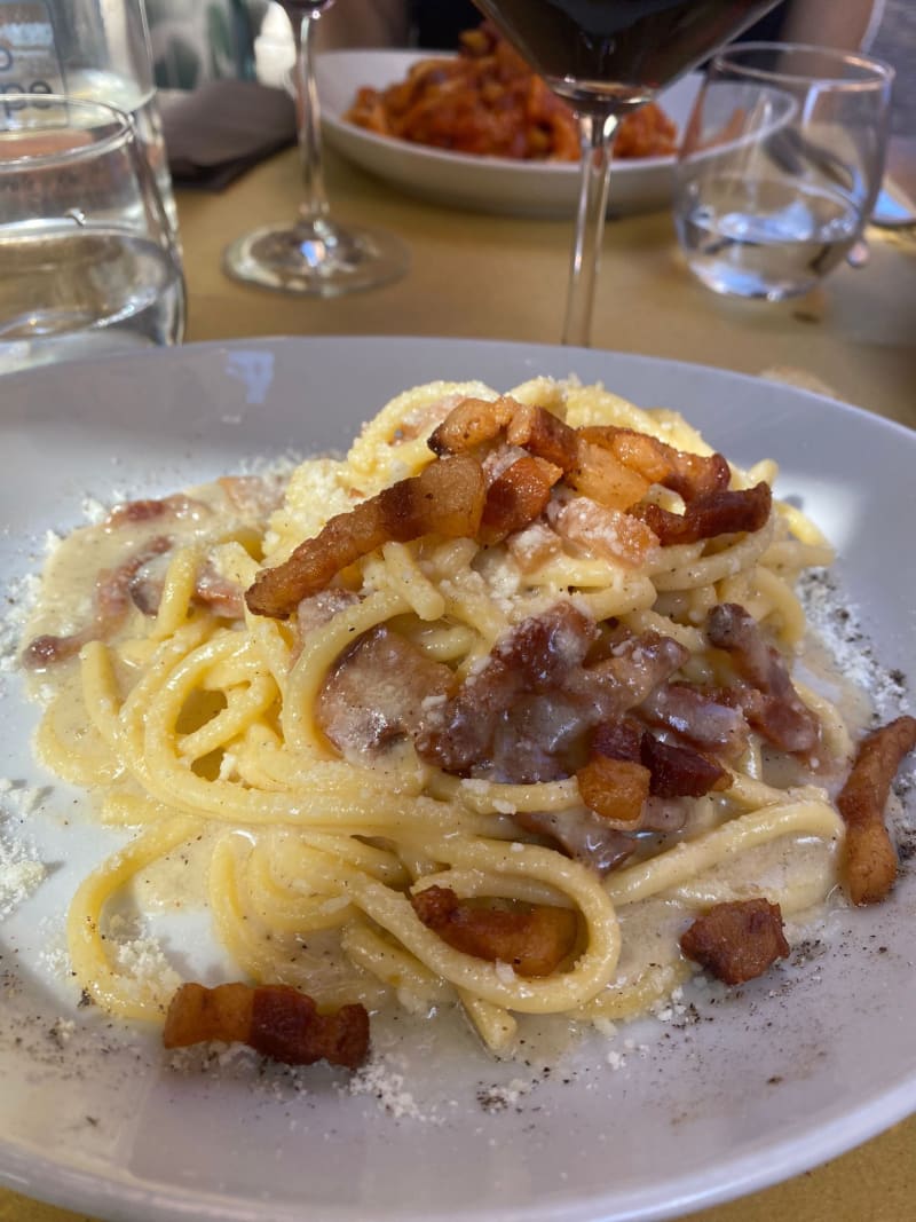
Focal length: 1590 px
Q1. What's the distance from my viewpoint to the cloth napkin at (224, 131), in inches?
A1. Looks like 32.1 in.

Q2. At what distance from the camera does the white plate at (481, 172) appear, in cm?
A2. It's 73.5 cm away.

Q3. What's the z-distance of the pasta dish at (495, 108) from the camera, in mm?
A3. Maybe 760 mm.

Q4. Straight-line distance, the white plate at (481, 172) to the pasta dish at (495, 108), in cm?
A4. My estimate is 4.6 cm.

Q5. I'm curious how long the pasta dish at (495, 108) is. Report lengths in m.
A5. I'd put the pasta dish at (495, 108) at 0.154 m.

